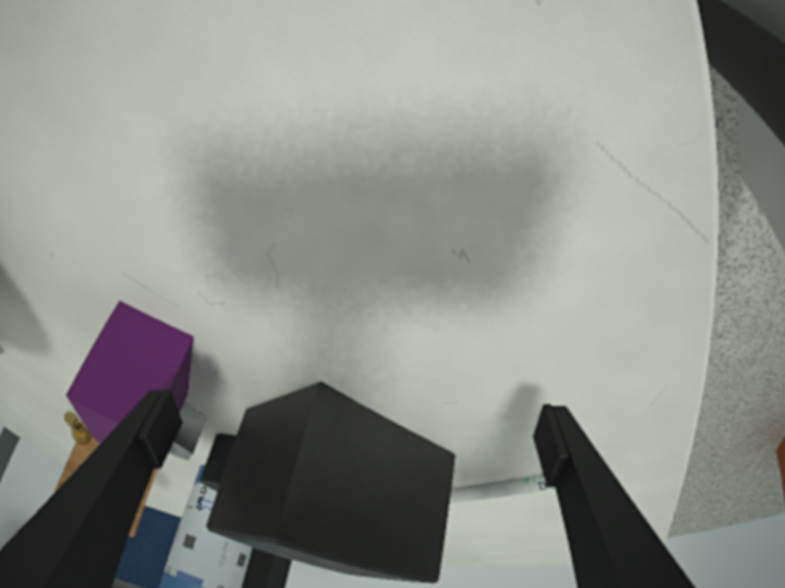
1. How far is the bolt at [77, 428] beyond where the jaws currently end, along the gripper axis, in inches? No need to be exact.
about 4 in
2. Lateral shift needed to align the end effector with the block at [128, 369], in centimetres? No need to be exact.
left: 7 cm
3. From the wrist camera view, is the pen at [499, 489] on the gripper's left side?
no
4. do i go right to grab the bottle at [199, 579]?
no
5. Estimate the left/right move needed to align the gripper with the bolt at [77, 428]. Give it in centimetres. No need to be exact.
left: 24 cm
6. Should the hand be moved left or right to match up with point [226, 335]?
left
